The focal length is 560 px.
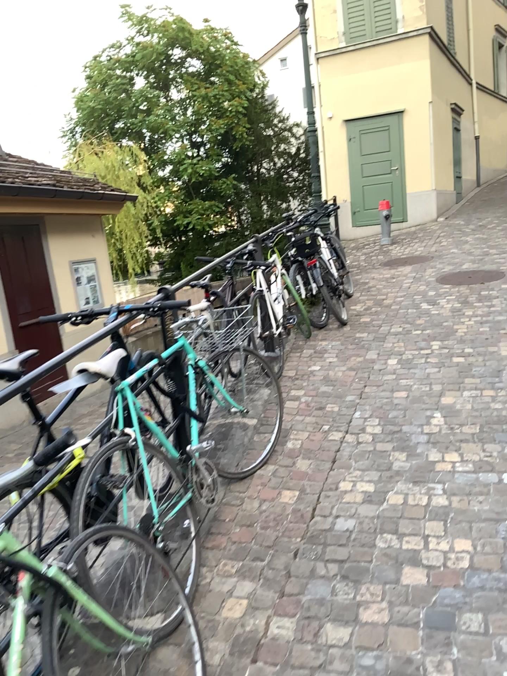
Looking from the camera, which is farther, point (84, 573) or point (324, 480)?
point (324, 480)

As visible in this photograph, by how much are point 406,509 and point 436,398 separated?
4.08ft

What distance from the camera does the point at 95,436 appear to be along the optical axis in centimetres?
195

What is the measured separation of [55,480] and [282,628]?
0.91m

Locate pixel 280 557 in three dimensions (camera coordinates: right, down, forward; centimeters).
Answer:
(10, 89, 228)

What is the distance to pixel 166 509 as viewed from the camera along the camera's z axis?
6.91 ft

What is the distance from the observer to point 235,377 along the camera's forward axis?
311 centimetres

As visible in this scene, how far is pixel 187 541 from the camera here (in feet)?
7.67

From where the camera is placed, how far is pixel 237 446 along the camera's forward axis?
3.17 metres

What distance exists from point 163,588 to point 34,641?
486 millimetres

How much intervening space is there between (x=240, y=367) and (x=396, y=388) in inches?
50.9

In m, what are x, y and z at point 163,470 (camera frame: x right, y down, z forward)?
(-0.35, 0.52, 2.18)

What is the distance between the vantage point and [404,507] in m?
2.48

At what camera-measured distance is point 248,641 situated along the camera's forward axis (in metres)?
1.88

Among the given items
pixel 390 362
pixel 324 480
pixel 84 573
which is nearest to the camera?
pixel 84 573

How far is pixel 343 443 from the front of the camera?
10.3 feet

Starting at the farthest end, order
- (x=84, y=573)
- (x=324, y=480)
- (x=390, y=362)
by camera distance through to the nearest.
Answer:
(x=390, y=362)
(x=324, y=480)
(x=84, y=573)

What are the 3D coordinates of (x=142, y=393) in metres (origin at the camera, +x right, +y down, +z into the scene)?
(-0.46, 0.24, 2.31)

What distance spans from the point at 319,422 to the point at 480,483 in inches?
42.1

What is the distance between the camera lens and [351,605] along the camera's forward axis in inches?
77.5

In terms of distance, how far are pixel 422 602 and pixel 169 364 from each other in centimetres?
140

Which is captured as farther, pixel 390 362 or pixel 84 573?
pixel 390 362
